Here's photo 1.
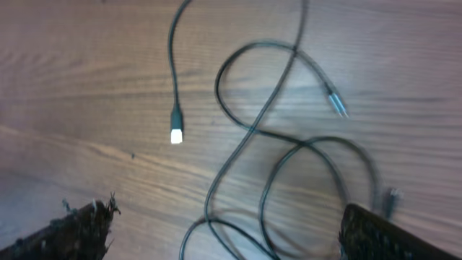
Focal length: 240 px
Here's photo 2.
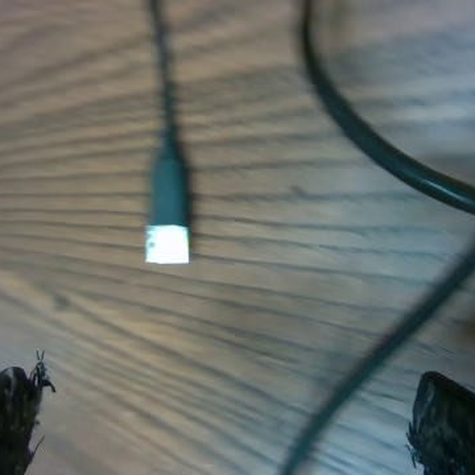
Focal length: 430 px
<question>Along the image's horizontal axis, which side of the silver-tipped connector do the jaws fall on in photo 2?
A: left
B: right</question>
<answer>B: right</answer>
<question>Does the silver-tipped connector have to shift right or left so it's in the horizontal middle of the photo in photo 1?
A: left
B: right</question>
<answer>A: left</answer>
